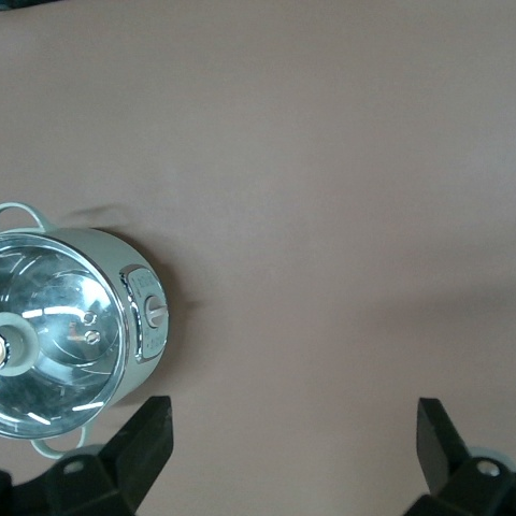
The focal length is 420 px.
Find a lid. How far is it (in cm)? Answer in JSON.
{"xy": [48, 349], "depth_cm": 55.8}
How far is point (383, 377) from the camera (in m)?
0.605
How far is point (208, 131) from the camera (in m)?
0.582
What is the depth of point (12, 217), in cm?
59.8
